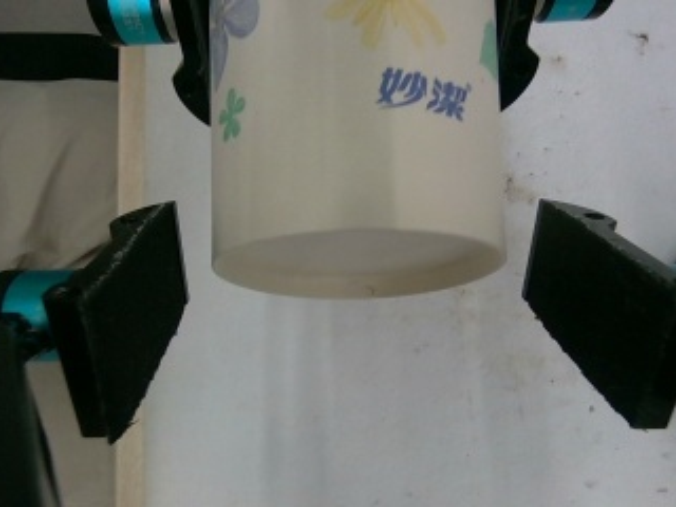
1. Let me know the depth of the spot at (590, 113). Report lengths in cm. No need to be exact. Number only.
24
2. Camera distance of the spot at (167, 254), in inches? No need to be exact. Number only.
4
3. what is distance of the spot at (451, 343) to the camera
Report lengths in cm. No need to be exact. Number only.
21
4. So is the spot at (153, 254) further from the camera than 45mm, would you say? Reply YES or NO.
YES
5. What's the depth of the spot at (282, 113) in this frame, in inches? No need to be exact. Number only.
3
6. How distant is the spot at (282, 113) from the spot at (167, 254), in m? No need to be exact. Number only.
0.04
